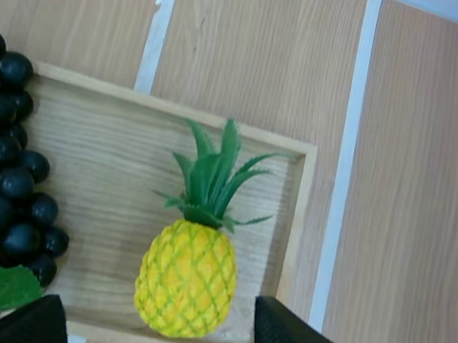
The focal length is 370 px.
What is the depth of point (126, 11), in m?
0.271
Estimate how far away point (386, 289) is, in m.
0.287
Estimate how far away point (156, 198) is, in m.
0.255
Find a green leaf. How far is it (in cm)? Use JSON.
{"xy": [204, 145], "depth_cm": 21.2}
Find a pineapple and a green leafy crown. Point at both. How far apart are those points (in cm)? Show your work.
Pineapple: pixel (185, 282), depth ≈ 19.6 cm
Green leafy crown: pixel (211, 185), depth ≈ 20.7 cm
Difference in the image plane ≈ 5.4 cm
Depth difference = 20.7 - 19.6 = 1.1 cm
Total distance = √(difference in the image plane² + depth difference²) = √(5.4² + 1.1²) = 5.5 cm
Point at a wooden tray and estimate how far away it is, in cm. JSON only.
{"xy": [109, 137], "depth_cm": 25.3}
